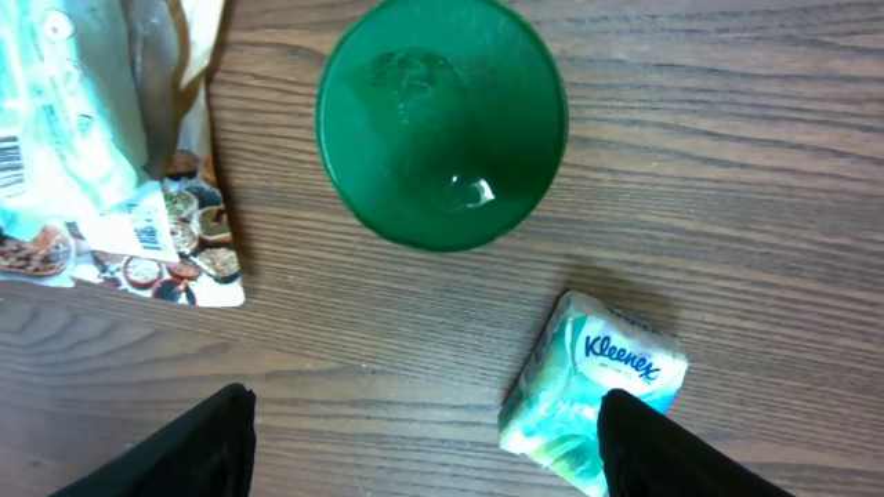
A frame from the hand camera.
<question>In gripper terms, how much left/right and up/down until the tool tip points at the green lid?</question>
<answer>0.1cm right / 5.7cm up</answer>
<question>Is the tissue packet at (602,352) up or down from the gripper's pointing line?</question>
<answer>down</answer>
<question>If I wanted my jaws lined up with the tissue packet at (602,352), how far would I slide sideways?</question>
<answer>6.3cm right</answer>
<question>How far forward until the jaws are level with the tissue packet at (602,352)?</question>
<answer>6.8cm</answer>
